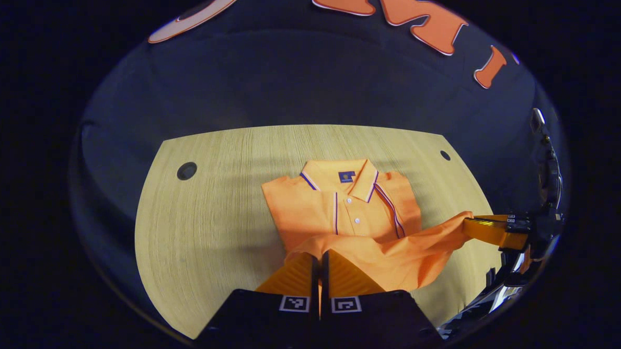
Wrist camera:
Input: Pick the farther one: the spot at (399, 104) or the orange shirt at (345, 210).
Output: The spot at (399, 104).
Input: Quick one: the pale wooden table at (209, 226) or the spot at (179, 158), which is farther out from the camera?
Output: The spot at (179, 158).
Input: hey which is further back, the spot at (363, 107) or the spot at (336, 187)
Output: The spot at (363, 107).
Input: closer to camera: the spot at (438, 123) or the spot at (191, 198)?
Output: The spot at (191, 198).
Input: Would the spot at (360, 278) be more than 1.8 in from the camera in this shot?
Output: Yep.
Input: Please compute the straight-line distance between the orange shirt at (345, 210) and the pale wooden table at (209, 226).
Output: ~10.7 in.
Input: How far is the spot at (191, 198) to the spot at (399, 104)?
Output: ~24.3 in.
